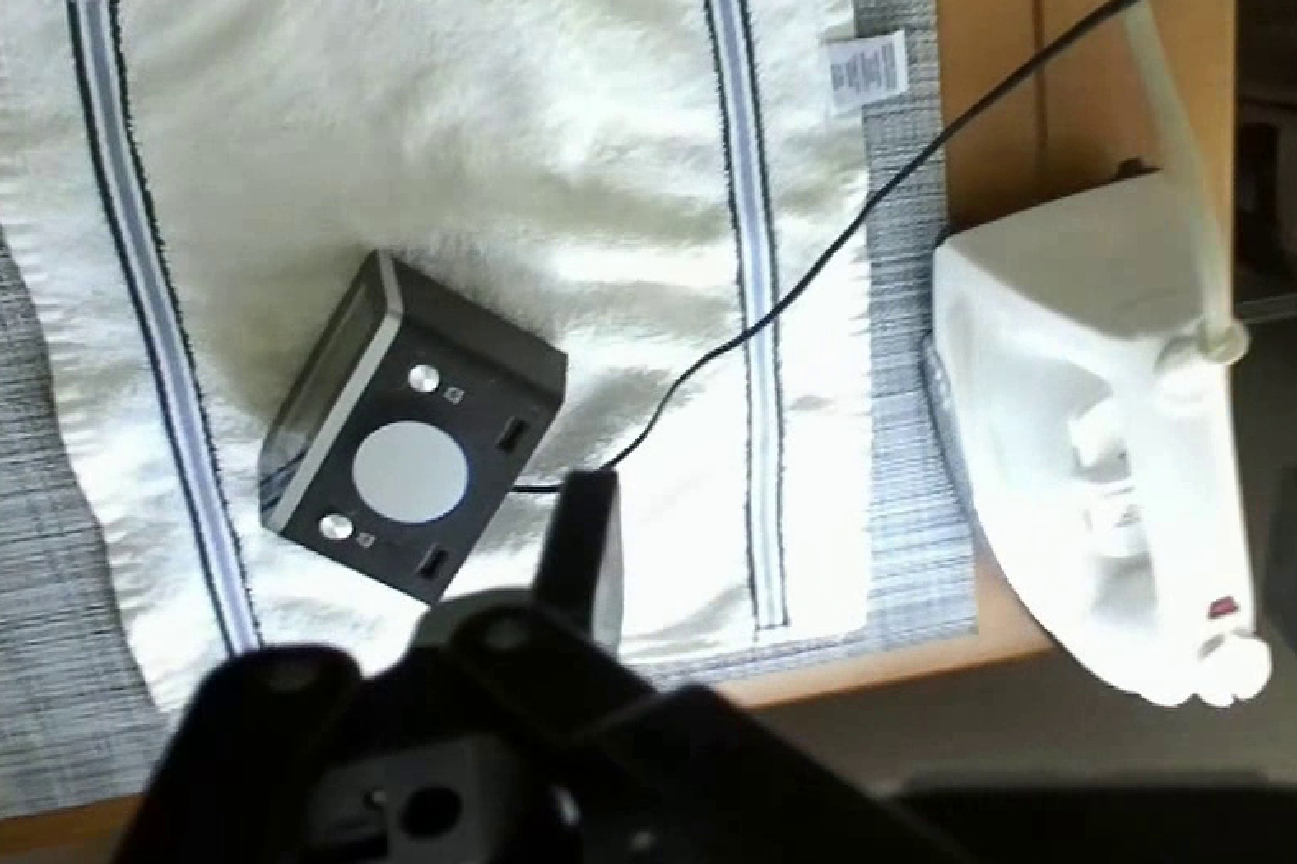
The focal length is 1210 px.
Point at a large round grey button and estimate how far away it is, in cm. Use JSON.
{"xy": [405, 468], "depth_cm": 42.0}
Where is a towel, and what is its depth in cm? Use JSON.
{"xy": [529, 109], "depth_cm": 44.8}
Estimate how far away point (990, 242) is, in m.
0.448
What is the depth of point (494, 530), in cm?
49.7
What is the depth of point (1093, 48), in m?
0.478
